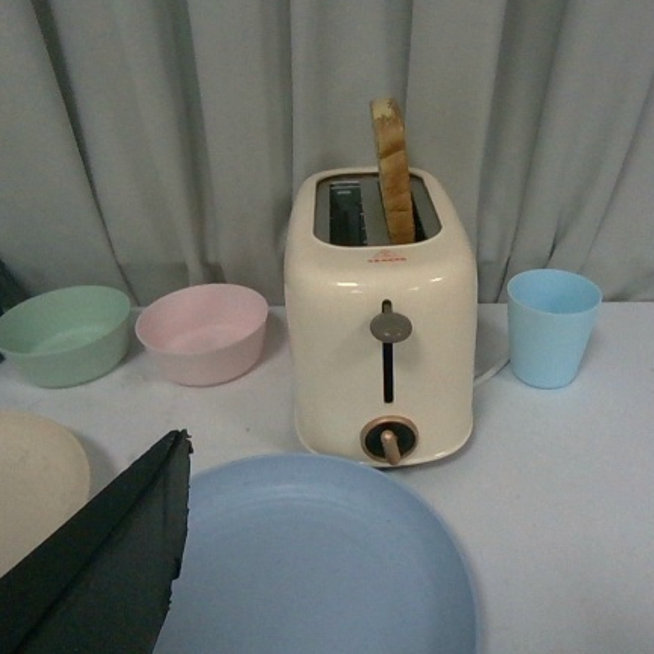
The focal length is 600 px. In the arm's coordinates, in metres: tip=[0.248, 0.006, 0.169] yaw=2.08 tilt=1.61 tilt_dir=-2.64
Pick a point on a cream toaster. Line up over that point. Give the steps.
Cream toaster: at (385, 336)
Where the gripper would land: below the picture
Error right in the picture ≈ 0.001 m
Error up in the picture ≈ 0.218 m
Picture right, in the arm's axes = (cos(yaw), sin(yaw)) = (cos(2.08), sin(2.08)) = (-0.487, 0.873)
Picture up, in the arm's axes = (-sin(yaw), cos(yaw)) = (-0.873, -0.487)
Move = error right * picture right + error up * picture up = 0.001 * (-0.487, 0.873) + 0.218 * (-0.873, -0.487) = (-0.191, -0.105) m
New position = tip + move = (0.248, 0.006) + (-0.191, -0.105) = (0.057, -0.099) m
Distance to move = sqrt((-0.191)^2 + (-0.105)^2) = 0.218 m
Lined up before the move (within 0.02 m)? 0.218 >= 0.02, so no
